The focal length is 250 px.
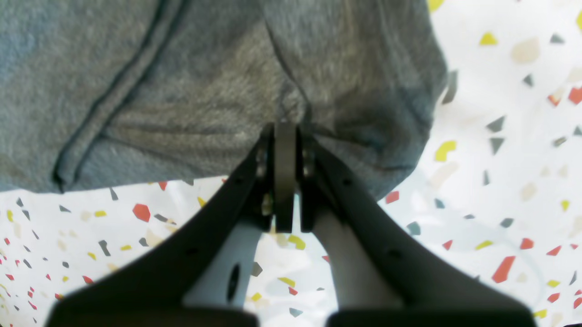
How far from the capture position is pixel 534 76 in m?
0.112

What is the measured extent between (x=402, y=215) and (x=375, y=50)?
0.094 m

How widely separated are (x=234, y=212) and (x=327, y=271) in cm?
12.3

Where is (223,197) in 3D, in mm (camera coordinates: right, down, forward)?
(-21, 10, 77)

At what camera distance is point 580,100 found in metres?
0.113

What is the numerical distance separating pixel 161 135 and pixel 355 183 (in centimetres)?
10.6

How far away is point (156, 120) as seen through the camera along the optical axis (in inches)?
5.17

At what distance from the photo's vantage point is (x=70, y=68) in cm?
13.3

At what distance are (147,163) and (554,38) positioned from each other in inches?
8.16

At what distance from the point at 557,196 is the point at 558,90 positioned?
0.058m

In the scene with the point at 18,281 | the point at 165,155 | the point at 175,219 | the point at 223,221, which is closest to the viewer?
the point at 223,221

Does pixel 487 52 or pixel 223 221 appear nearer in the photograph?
pixel 223 221

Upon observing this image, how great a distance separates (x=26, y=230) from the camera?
190mm

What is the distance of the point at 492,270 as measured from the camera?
0.503 ft

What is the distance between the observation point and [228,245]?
6.3cm

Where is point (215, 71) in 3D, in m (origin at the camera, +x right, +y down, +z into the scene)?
(-0.037, -0.045, 0.122)

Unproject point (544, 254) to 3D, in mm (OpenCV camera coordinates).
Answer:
(149, 53, 145)

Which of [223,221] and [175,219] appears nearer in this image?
[223,221]

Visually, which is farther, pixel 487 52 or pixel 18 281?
pixel 18 281

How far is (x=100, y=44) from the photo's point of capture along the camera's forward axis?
0.128 meters

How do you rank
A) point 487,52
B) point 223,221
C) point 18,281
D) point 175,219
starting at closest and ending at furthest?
point 223,221 → point 487,52 → point 175,219 → point 18,281

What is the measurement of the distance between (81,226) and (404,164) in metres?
0.223

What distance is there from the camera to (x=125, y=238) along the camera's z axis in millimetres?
180
